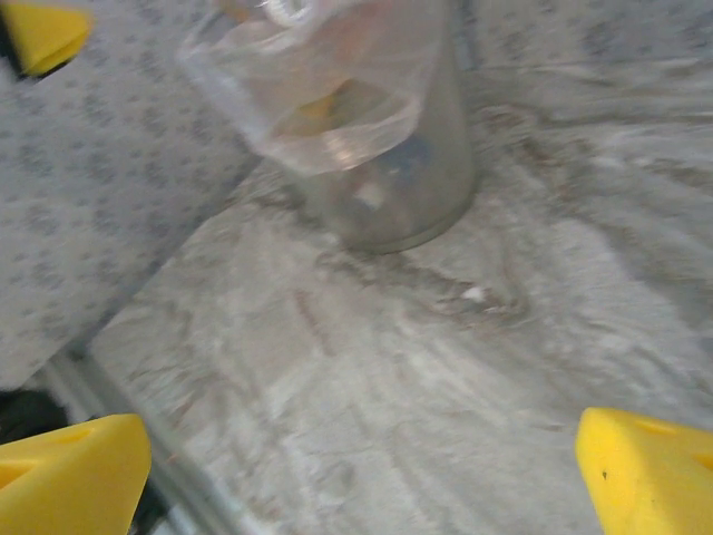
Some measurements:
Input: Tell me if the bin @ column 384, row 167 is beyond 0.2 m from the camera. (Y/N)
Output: Y
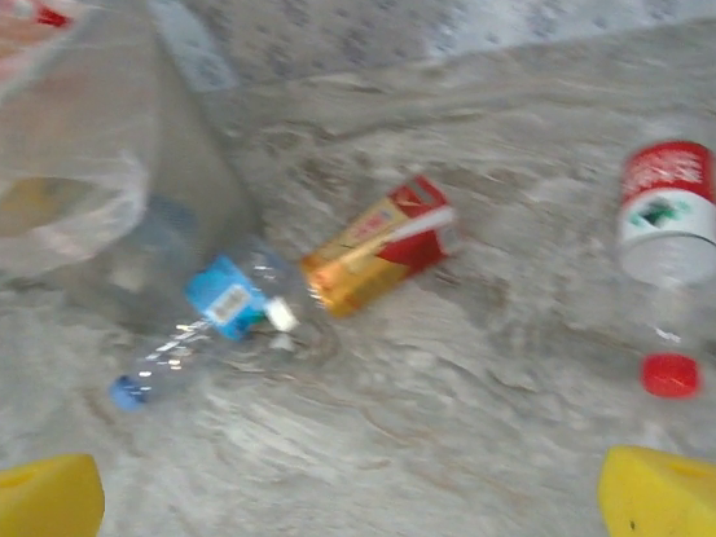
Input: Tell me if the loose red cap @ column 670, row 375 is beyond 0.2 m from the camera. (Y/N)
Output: Y
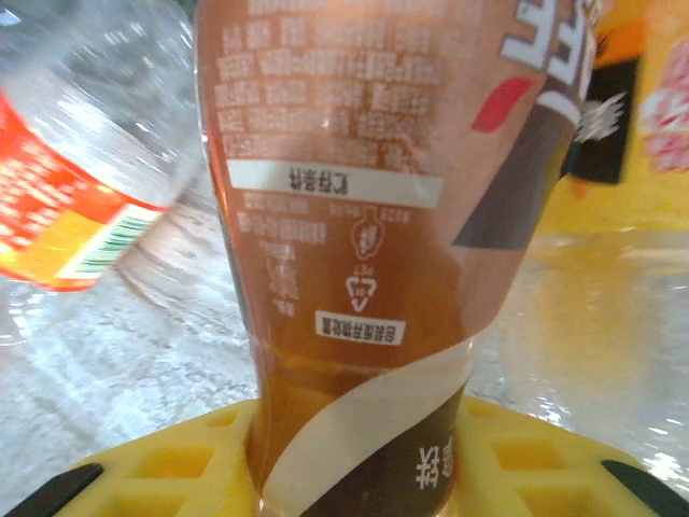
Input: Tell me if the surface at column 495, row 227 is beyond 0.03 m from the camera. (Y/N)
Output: Y
